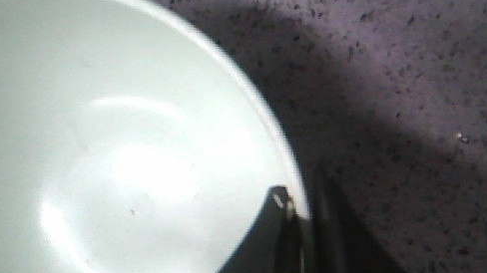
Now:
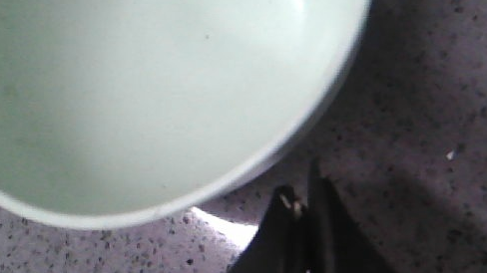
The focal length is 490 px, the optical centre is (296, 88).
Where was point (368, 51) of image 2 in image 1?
[310, 174]
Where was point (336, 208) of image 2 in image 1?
on the gripper
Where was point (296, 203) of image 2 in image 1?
on the gripper
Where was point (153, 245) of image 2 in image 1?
out of view
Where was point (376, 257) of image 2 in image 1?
on the gripper
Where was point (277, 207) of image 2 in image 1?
on the gripper
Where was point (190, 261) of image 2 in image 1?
out of view
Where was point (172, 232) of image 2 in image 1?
out of view
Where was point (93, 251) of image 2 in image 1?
out of view
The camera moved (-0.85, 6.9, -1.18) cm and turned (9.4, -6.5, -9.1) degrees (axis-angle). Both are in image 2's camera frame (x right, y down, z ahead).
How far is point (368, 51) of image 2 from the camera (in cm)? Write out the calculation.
In image 1: (310, 174)
Lens distortion: small
Without the rotation = (310, 174) rotated by (-9.4, 6.5, 9.1) degrees = (347, 267)
Parallax in y = 267 - 51 = 216 px
Pixels from centre = 267 - 88 = 179 px
Depth = (focal length × move down - pixels from centre × move ahead) / parallax = (490 × 6.9 - 179 × (-1.18)) / 216 = (3381 - (-211.22)) / 216 = 3592.22 / 216 = 16.6 cm
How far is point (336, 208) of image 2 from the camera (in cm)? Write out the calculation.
In image 1: it moves with the camera, so can't triangulate
Depth ≈ 9.9 cm
